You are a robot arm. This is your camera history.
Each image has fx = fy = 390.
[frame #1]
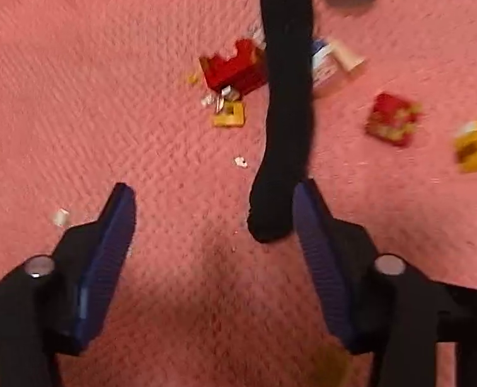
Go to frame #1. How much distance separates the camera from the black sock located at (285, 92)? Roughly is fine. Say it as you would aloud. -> two hundred four millimetres
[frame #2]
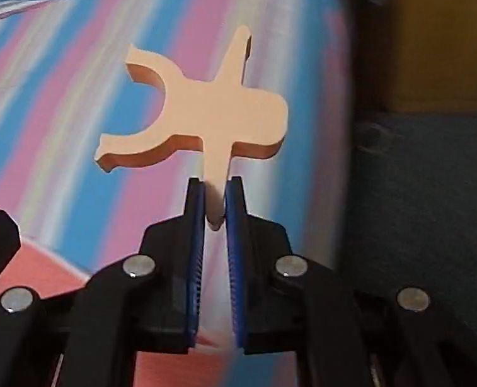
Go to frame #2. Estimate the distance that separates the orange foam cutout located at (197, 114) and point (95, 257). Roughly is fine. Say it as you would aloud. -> three hundred twenty-two millimetres
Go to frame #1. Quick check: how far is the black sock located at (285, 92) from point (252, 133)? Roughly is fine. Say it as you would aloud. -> thirty-six millimetres
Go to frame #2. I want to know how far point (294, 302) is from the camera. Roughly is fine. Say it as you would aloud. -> eighty millimetres
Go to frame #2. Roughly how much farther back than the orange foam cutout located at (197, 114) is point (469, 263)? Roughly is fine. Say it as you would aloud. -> six hundred forty-three millimetres
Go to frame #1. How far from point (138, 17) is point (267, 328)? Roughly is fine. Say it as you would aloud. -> two hundred thirty-eight millimetres
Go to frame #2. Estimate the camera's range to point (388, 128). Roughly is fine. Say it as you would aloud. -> nine hundred forty-nine millimetres
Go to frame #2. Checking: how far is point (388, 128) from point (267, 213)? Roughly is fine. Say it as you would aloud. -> six hundred eighty-four millimetres
